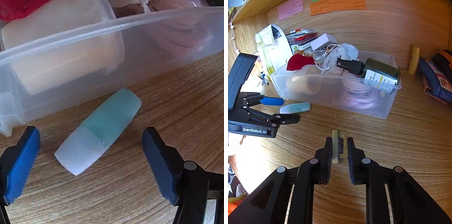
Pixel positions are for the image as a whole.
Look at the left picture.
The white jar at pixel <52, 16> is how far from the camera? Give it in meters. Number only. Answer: 0.084
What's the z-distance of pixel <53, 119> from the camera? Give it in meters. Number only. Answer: 0.128
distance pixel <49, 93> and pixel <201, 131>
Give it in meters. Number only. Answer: 0.122
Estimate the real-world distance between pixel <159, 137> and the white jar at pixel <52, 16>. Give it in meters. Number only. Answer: 0.093
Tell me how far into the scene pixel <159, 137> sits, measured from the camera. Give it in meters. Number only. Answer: 0.106
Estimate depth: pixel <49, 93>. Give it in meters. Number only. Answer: 0.100
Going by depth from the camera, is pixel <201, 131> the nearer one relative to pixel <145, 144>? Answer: Nope
